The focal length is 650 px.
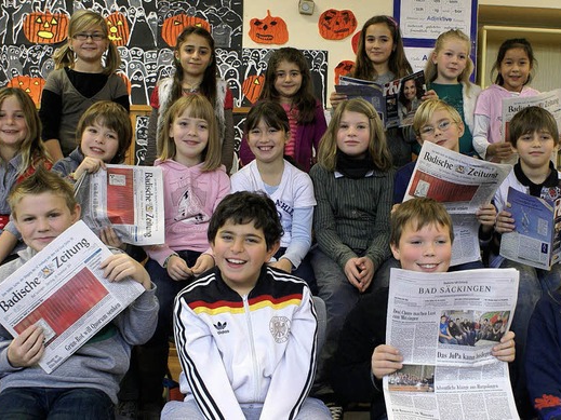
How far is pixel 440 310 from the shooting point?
5.59 ft

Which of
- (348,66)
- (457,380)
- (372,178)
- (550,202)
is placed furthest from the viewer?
(348,66)

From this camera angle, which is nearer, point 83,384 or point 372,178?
point 83,384

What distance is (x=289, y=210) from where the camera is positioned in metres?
2.60

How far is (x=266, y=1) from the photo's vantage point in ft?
14.8

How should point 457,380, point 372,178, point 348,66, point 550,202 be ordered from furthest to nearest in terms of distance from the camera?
point 348,66 → point 372,178 → point 550,202 → point 457,380

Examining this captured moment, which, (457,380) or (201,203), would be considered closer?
(457,380)

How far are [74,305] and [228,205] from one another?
0.50m

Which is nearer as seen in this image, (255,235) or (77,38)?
(255,235)

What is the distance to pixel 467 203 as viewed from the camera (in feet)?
7.82

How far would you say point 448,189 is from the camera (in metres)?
2.30

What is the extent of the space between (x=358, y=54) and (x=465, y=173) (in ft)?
3.88

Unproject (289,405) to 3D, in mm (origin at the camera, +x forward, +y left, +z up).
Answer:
(1672, -22, -505)

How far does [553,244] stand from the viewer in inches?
86.7

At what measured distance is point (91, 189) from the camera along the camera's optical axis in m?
2.37

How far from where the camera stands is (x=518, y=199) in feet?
7.60

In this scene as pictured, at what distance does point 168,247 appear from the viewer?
7.95 feet

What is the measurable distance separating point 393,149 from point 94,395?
70.4 inches

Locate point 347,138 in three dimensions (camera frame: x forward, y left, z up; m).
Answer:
(2.61, -0.27, 0.29)

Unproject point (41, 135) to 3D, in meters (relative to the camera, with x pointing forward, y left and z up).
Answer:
(2.84, 1.03, 0.32)

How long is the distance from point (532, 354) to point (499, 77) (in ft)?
6.24

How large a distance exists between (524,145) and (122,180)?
1.54 m

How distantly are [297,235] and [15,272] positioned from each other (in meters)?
1.12
